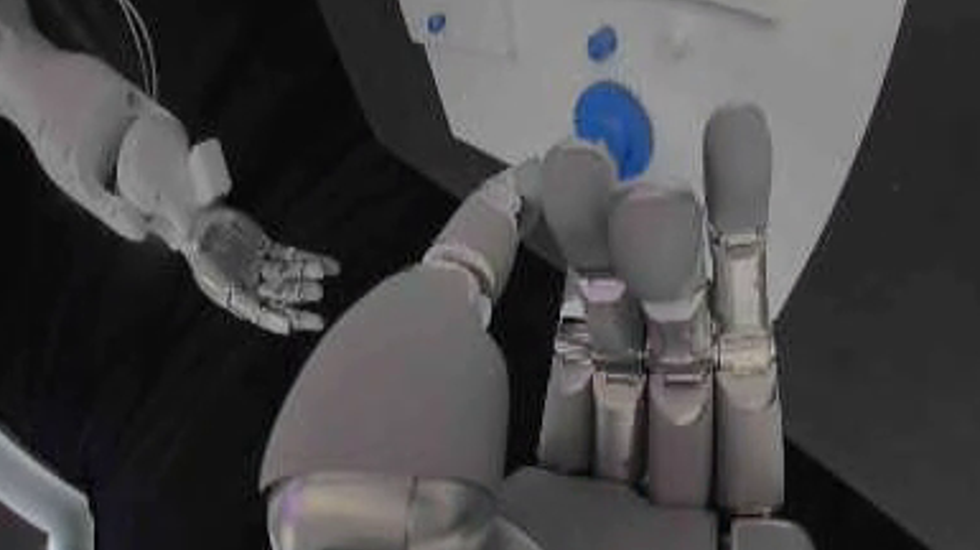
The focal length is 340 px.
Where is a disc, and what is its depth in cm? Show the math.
Position in the image: (609, 126)
Edge pixels: (582, 91), (651, 160)
Size in pixels = √((651 − 582)² + (160 − 91)²) = 98 px
Physical size ≈ 5.7 cm
Distance = focal length × physical size ÷ size in pixels = 340 × 5.7 ÷ 98 = 19.8 cm
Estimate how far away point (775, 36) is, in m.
0.121
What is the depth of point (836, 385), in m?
0.202
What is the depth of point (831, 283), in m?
0.169
